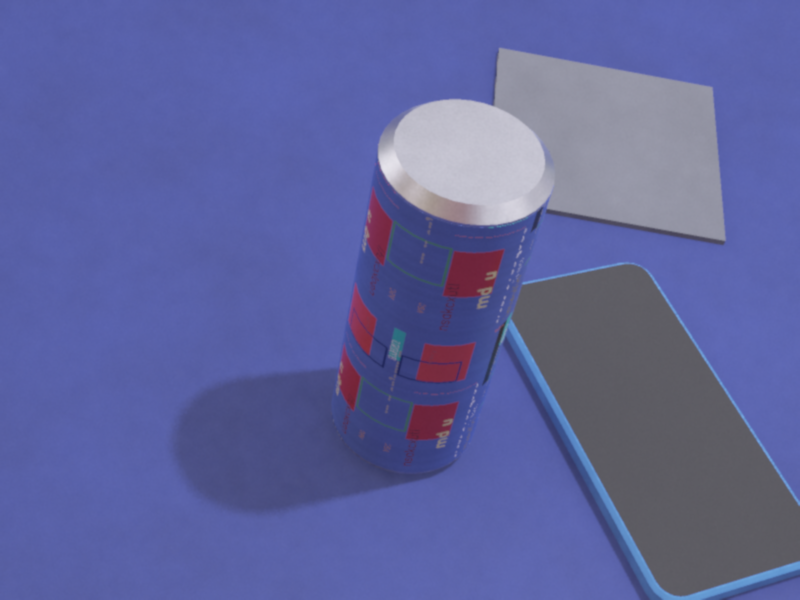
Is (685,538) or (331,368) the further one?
(331,368)

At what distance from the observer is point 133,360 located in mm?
490

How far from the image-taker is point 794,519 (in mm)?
476

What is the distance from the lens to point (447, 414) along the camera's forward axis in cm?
44.7

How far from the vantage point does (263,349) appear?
502 mm

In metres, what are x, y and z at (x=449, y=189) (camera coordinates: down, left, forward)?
(-0.031, -0.014, 0.379)

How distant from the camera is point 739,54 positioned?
2.201 feet

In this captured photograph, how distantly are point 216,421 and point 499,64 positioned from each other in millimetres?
246

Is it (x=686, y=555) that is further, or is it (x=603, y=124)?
(x=603, y=124)

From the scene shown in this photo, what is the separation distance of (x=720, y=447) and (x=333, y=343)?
0.149 meters

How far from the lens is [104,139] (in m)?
0.564

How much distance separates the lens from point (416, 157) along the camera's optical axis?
38.5cm

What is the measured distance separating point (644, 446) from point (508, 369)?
60 millimetres

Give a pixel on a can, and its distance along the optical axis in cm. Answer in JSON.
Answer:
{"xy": [437, 280], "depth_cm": 39.5}

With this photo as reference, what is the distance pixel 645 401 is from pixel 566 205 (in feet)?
0.358

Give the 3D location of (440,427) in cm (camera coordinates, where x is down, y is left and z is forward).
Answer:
(4.3, -1.4, 45.1)

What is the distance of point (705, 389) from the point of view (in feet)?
1.675
